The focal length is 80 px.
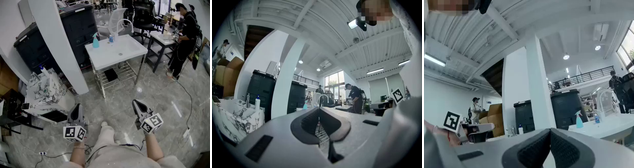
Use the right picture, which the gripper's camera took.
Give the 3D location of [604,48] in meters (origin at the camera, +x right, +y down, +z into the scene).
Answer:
(5.846, -3.124, 4.066)

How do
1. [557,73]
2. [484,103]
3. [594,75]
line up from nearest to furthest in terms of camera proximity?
[484,103] < [594,75] < [557,73]

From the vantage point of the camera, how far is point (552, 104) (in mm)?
1130

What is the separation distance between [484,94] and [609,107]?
15.428 feet

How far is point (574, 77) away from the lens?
5.80 m

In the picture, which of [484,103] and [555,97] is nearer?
[555,97]

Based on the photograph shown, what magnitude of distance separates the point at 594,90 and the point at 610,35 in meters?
4.54

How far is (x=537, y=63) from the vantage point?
114.9 cm

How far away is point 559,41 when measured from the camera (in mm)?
4600

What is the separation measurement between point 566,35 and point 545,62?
2.87m

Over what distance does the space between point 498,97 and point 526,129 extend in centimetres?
357.7

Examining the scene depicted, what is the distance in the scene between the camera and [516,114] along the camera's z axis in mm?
1429

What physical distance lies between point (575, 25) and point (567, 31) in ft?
11.53

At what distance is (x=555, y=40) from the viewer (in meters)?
4.64

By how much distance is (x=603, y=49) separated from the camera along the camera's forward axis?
13.903ft

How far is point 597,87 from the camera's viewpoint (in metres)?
4.71

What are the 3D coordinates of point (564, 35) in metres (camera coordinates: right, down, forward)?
(2.015, -3.164, 4.139)

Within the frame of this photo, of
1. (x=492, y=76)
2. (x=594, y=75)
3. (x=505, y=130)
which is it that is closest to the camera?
(x=505, y=130)

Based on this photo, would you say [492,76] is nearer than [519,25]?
No

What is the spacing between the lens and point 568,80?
5950 mm

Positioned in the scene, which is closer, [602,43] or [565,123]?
[565,123]

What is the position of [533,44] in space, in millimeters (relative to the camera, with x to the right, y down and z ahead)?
(62, -711, 1335)

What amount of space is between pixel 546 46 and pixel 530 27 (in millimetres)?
3940
